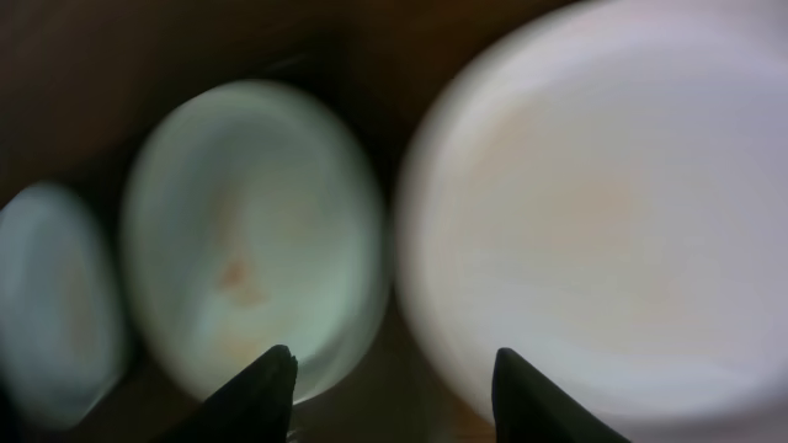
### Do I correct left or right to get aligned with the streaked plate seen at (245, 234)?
Left

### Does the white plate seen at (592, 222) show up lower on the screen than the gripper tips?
No

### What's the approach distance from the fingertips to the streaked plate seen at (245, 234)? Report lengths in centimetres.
Around 15.1cm

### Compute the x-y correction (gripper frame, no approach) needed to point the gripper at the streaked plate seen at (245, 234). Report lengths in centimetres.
Left: 9.2cm and down: 4.1cm

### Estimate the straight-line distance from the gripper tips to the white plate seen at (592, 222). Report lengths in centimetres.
Around 12.3cm

